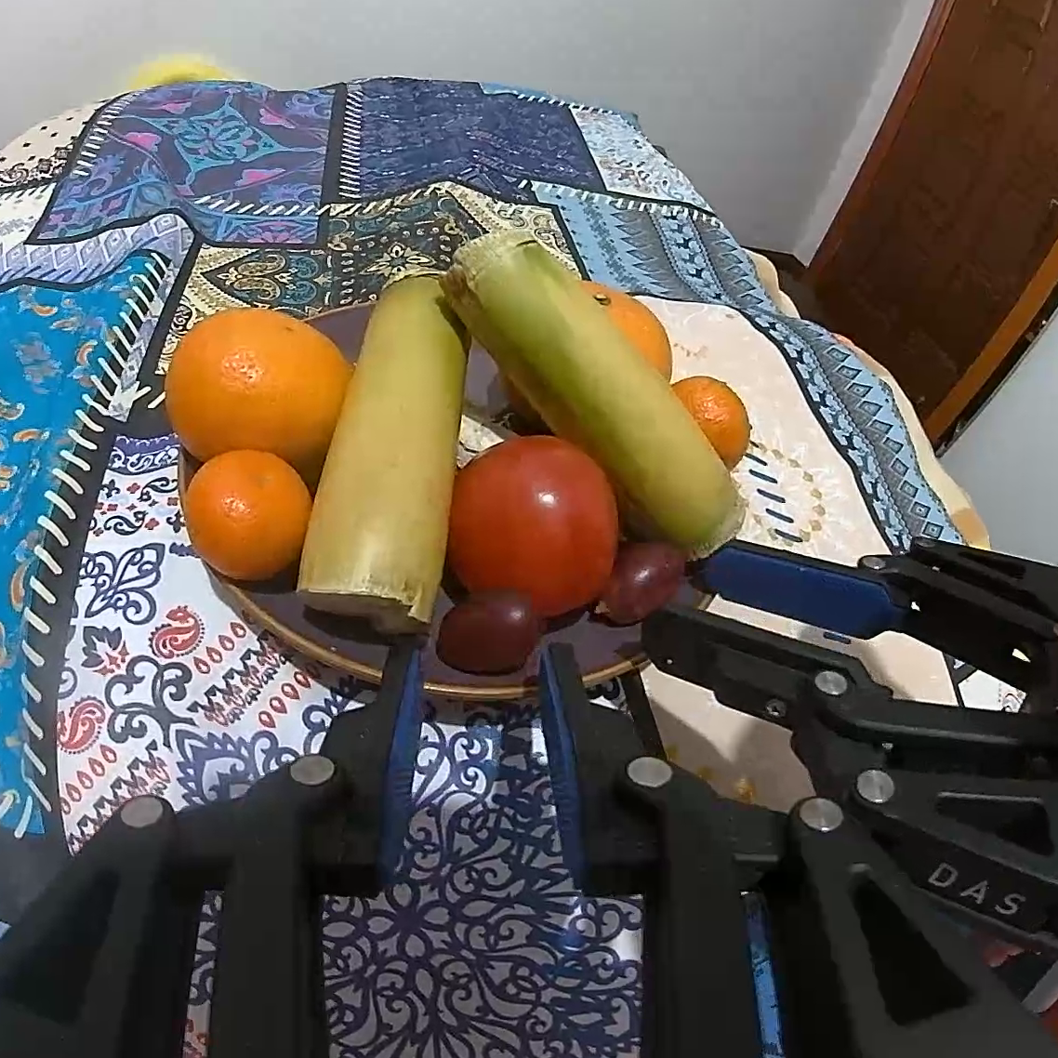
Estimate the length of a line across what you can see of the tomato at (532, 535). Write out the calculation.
True size ≈ 4.1 cm
Edge pixels: (524, 594), (546, 436)
Size in pixels = √((546 - 524)² + (594 - 436)²) = 160 px
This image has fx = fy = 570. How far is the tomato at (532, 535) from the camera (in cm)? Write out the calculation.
Depth = focal length · true size / size in pixels = 570 · 4.1 / 160 = 14.6 cm
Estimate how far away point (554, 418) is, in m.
0.160
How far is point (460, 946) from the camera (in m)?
0.112
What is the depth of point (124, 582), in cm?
14.2
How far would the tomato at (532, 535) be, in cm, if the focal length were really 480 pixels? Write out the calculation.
Depth = focal length · true size / size in pixels = 480 · 4.1 / 160 = 12.3 cm
